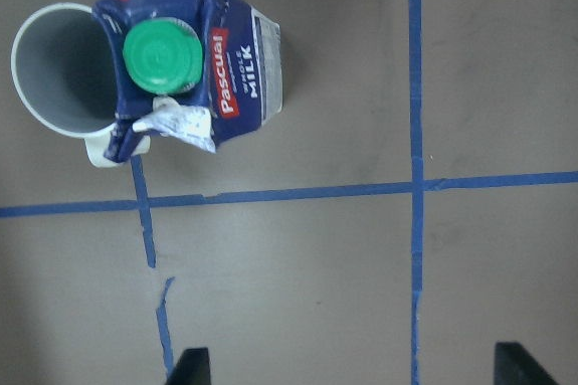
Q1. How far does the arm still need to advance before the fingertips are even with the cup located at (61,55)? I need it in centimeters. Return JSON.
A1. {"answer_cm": 19.5}

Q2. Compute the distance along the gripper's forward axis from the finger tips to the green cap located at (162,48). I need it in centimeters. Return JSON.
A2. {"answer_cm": 4.8}

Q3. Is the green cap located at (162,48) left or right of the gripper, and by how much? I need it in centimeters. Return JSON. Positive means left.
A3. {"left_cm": 7.6}

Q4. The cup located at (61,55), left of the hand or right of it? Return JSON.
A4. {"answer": "left"}

